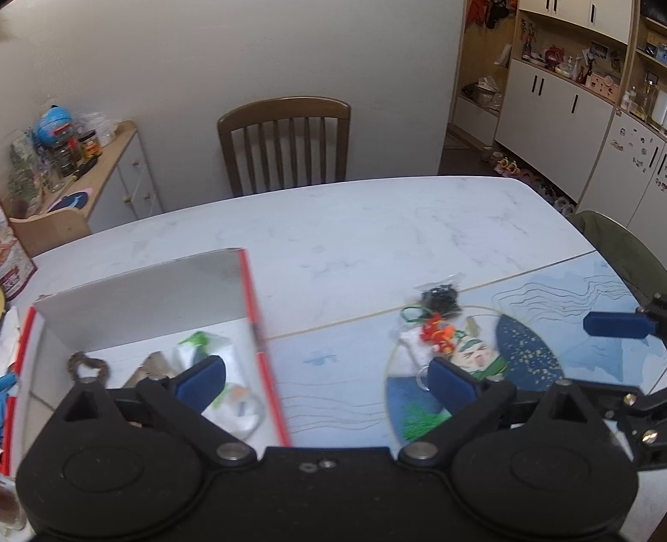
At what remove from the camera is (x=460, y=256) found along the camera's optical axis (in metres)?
0.46

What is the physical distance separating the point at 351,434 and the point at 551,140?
242.8cm

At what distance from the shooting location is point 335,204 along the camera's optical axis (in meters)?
0.54

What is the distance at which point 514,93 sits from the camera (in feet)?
6.36

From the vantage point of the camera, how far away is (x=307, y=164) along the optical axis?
111.5 cm

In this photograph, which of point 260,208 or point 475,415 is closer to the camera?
point 475,415

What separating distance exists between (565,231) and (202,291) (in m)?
0.66

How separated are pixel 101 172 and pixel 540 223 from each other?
1.03 m

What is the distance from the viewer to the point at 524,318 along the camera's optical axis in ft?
1.24

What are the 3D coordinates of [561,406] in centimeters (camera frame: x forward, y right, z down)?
(7.2, 7.0, 4.0)

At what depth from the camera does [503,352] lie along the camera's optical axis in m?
0.34

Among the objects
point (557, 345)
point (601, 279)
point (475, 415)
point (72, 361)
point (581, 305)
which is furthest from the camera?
point (601, 279)

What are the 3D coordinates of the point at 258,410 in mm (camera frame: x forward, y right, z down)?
(288, -74, 138)

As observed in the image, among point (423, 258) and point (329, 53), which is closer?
point (423, 258)

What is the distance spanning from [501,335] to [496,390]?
32.2 centimetres

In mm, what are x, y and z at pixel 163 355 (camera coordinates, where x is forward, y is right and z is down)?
(307, -188, 92)

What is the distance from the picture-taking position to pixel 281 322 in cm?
37.2

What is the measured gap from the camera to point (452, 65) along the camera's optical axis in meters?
1.07

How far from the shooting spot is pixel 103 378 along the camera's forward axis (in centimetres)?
28.8

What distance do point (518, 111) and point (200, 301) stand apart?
2.64 meters

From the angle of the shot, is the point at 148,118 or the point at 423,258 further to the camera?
the point at 148,118

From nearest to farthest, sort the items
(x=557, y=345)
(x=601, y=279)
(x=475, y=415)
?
(x=475, y=415) → (x=557, y=345) → (x=601, y=279)

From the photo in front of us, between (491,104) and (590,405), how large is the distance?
2947 millimetres
